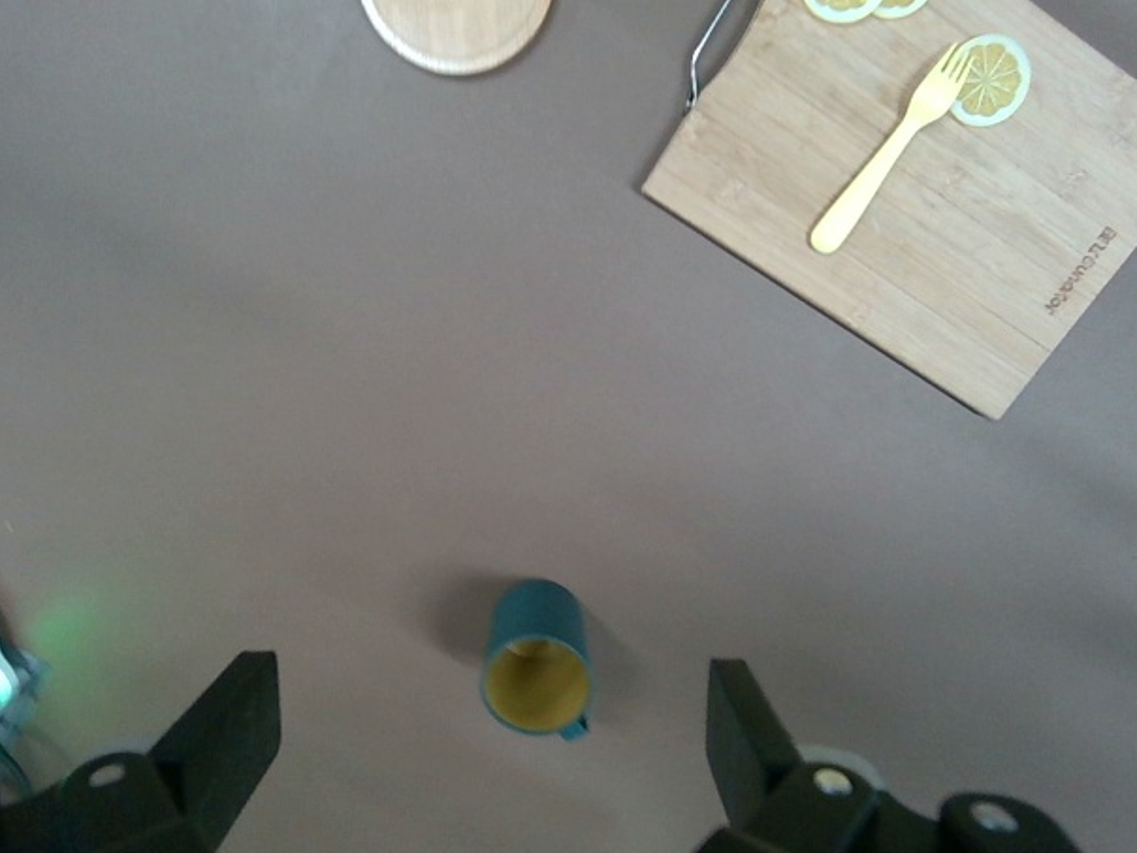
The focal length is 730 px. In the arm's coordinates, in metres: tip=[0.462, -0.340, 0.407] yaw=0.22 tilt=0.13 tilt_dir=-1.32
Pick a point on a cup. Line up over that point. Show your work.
Cup: at (537, 682)
Going straight down, the gripper lands at: (524, 386)
Offset right in the picture ≈ 0.006 m
Offset up in the picture ≈ -0.232 m
Picture right, in the arm's axes = (cos(yaw), sin(yaw)) = (cos(0.22), sin(0.22)) = (0.976, 0.218)
Picture up, in the arm's axes = (-sin(yaw), cos(yaw)) = (-0.218, 0.976)
Move = offset right × picture right + offset up × picture up = 0.006 × (0.976, 0.218) + (-0.232) × (-0.218, 0.976) = (0.056, -0.225) m
Goal = tip + move = (0.462, -0.340) + (0.056, -0.225) = (0.518, -0.565) m
Distance to move = √(0.056² + (-0.225)²) = 0.232 m
Lined up before moving (within 0.02 m)? 0.232 ≥ 0.02, so no
